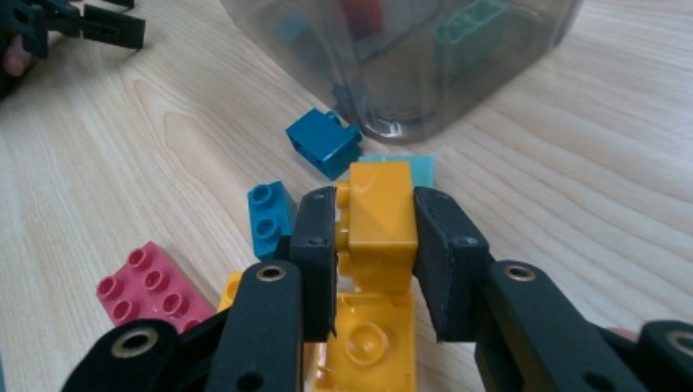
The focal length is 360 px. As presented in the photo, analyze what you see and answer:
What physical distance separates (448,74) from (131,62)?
0.848 feet

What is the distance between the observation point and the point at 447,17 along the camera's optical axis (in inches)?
4.53

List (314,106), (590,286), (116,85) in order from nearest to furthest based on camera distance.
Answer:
(590,286) → (314,106) → (116,85)

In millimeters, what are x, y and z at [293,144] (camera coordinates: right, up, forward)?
(-26, 25, 176)

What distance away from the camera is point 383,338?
0.089 metres

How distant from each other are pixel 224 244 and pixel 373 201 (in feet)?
0.318

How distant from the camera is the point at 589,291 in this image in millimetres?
117

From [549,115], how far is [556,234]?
0.060m

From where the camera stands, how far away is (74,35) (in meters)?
0.252

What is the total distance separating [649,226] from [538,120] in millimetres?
60

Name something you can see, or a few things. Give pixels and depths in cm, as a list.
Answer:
- yellow piece beneath (366,343): 9.1 cm
- yellow plastic brick (380,221): 8.8 cm

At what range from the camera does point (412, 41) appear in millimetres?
118

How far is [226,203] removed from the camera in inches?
6.92

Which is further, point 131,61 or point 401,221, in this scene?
point 131,61

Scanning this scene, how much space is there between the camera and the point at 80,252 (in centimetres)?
18.2

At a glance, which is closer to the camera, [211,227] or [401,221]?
[401,221]

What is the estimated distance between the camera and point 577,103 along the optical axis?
0.158 metres

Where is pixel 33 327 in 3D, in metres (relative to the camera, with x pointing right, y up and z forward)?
(-0.145, -0.061, 0.164)
